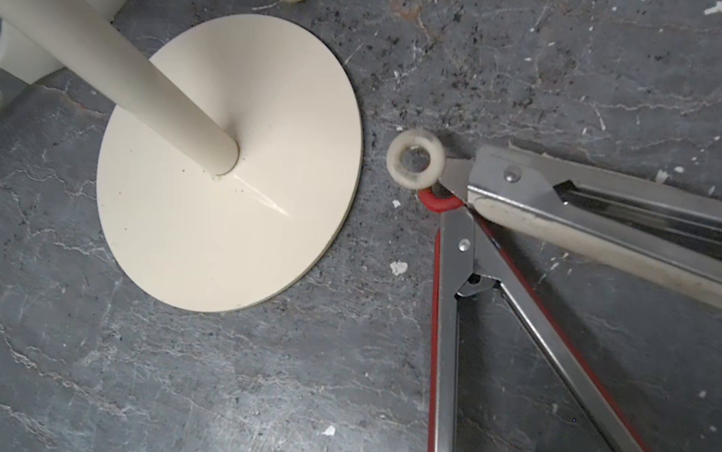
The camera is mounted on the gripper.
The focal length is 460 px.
1. Has the spot at pixel <589, 4> got more than 500 mm of space between it and the camera? (Y/N)
N
2. Has the spot at pixel <604, 240> got more than 81 mm of space between it and the camera? (Y/N)
Y
3. Has the spot at pixel <290, 121> got more than 540 mm of space between it and the camera? (Y/N)
N
4. Has the spot at pixel <150, 428> got more than 100 mm of space between it and the camera? (Y/N)
Y
5. Has the spot at pixel <388, 351> got more than 300 mm of space between it and the camera? (Y/N)
N
6. Has the spot at pixel <132, 180> got more than 600 mm of space between it and the camera? (Y/N)
N
7. What is the distance between the spot at pixel <132, 180> and the spot at pixel <150, 428>, measured point to point, in mm?
113
8. What depth does the camera see the spot at pixel <420, 376> at, in mm?
184
